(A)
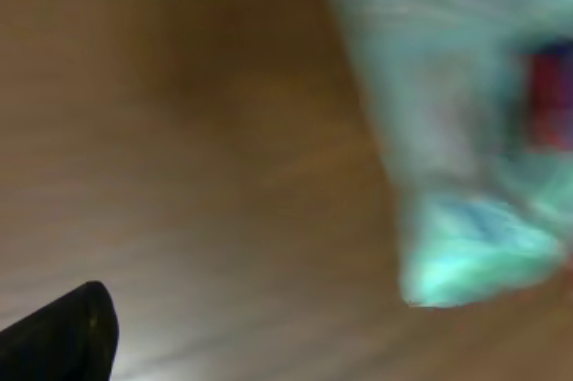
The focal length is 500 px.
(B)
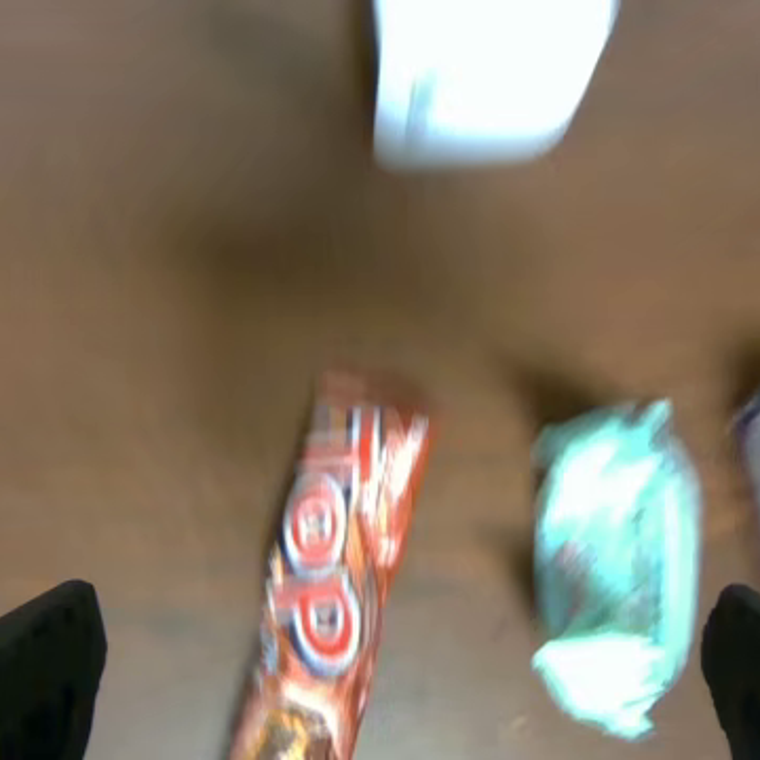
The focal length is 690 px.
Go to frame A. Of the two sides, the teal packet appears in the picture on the right.
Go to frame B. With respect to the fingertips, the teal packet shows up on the right side of the frame.
